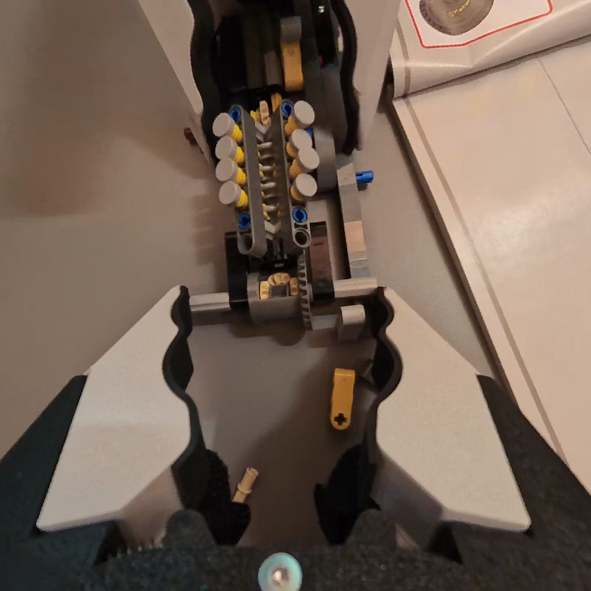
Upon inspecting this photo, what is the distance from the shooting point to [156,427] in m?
0.073

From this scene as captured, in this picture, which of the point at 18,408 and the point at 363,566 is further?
the point at 18,408

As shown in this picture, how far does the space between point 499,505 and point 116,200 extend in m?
0.175

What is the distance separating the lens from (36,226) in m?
0.164

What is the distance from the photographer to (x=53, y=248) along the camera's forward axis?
16.2 cm

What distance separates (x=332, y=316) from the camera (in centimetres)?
15.2

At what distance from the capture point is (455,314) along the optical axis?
151mm

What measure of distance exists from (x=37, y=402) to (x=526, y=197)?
22.2 cm

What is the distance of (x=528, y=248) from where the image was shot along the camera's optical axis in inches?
6.02

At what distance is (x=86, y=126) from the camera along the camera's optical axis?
0.571ft

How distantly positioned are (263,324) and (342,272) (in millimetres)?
40

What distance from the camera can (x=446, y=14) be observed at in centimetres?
16.7

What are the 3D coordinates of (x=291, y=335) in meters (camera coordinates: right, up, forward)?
(-0.002, -0.018, 0.151)

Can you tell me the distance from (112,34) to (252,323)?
15.5cm

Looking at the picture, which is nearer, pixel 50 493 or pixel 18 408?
pixel 50 493

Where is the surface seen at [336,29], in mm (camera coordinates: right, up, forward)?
(17, 115, 172)

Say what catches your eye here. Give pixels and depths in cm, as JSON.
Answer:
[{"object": "loose yellow connector", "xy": [342, 404], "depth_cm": 13.8}, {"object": "small tan pin", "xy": [245, 485], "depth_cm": 13.4}]

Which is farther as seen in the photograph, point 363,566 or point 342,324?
point 342,324
